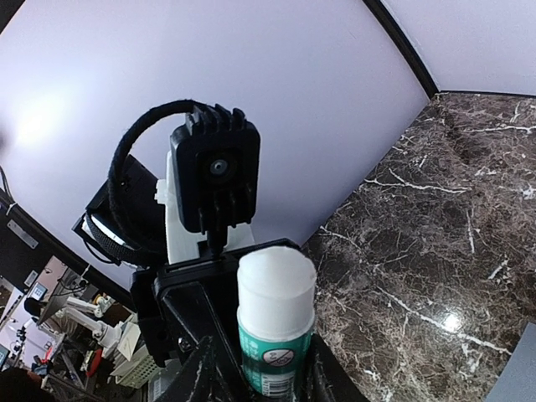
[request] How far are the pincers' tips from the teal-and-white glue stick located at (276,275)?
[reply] The gap is 0.041m.
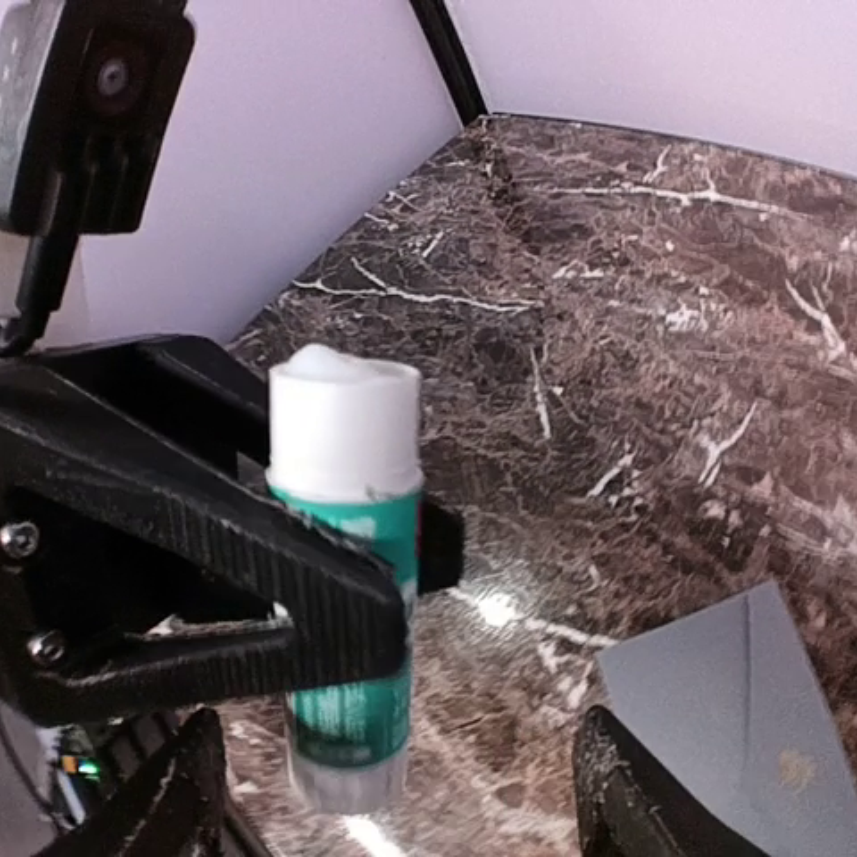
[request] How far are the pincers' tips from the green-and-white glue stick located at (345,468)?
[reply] The gap is 0.049m.
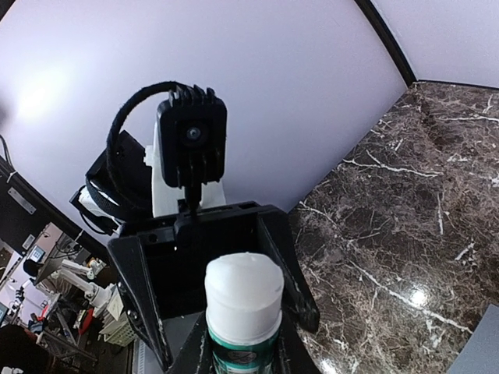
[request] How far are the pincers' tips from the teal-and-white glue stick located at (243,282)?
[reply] The gap is 0.042m.
